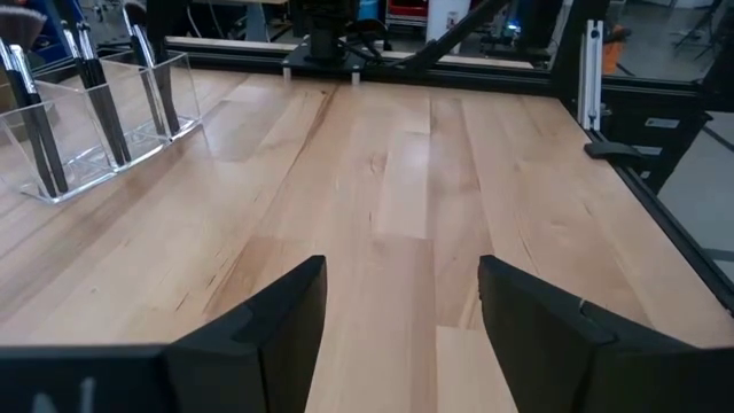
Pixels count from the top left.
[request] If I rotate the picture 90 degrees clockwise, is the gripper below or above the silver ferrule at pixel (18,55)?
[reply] Below.
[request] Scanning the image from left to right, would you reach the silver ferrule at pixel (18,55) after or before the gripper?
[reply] Before.
